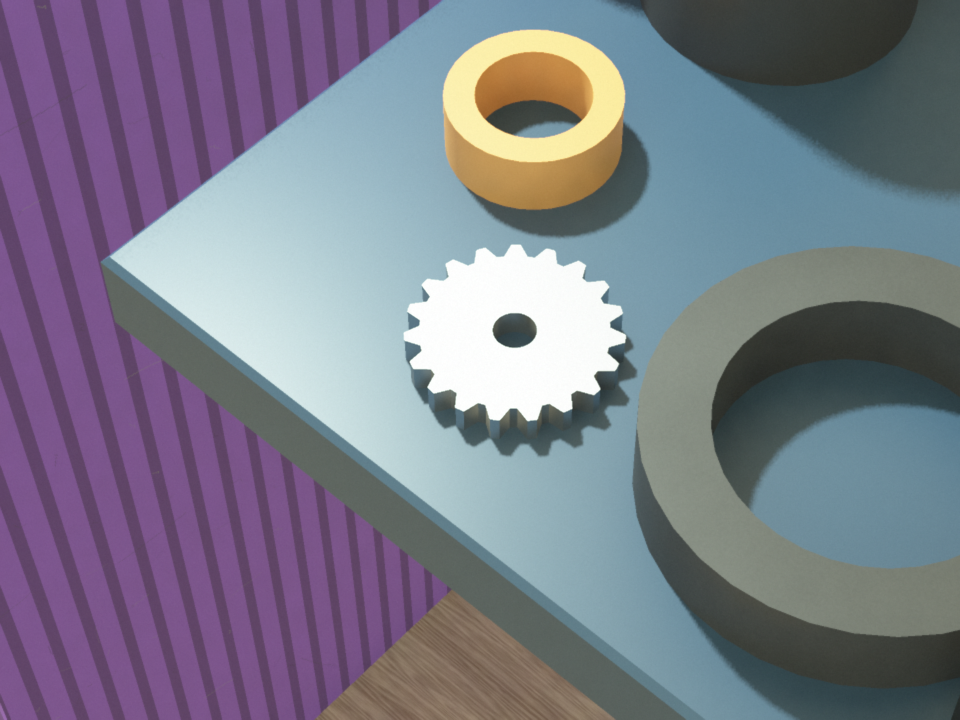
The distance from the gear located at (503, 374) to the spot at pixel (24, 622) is 19.8 inches.
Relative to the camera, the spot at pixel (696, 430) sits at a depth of 19.4 inches.
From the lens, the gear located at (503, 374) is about 20.6 inches away.
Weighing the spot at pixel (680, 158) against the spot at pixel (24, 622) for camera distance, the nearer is the spot at pixel (680, 158).
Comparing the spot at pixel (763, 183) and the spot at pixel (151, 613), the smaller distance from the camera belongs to the spot at pixel (763, 183).
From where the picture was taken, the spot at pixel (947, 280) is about 20.4 inches away.
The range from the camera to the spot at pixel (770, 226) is 22.1 inches.
